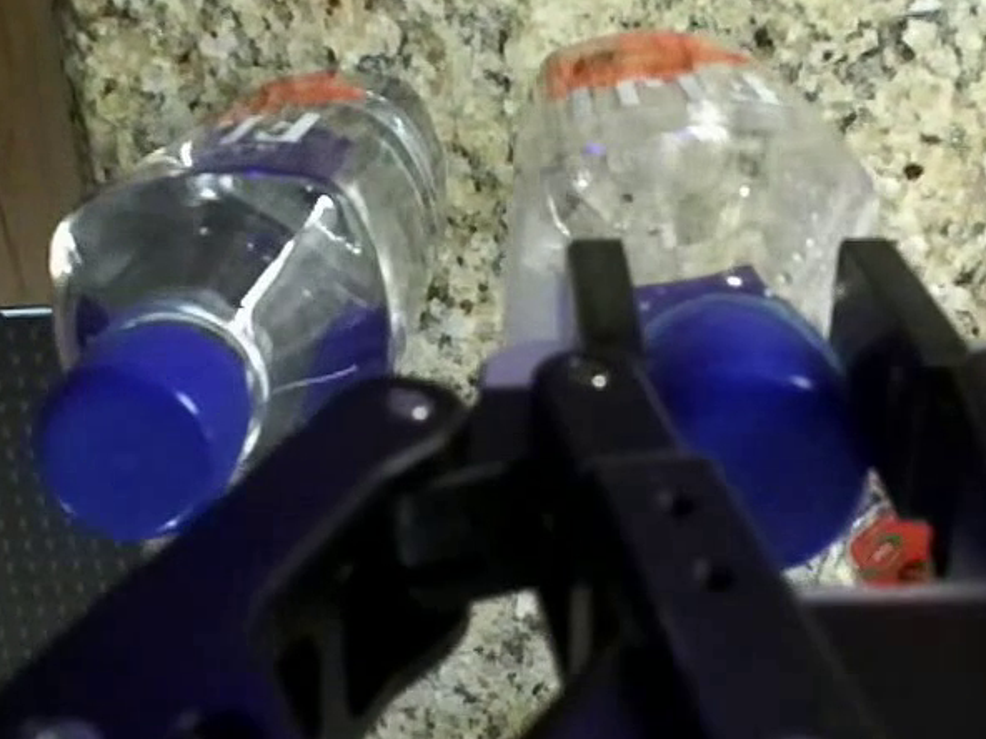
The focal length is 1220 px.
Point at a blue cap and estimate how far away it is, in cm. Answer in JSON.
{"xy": [147, 416], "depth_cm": 18.5}
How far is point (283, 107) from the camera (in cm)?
28.9
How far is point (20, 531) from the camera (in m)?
1.368
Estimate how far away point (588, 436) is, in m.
0.115
